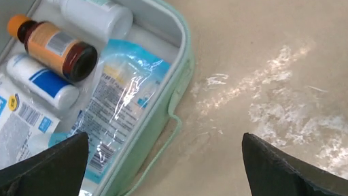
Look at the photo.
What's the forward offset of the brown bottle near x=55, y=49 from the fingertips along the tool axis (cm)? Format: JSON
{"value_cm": 13.5}

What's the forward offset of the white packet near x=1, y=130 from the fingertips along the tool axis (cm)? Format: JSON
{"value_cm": 8.6}

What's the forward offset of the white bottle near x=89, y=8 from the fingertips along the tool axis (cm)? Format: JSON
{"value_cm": 16.8}

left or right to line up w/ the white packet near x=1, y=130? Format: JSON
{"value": "left"}

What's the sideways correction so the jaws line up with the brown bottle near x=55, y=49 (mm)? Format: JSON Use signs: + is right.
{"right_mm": -118}

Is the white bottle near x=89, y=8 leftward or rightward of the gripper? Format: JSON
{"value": "left"}

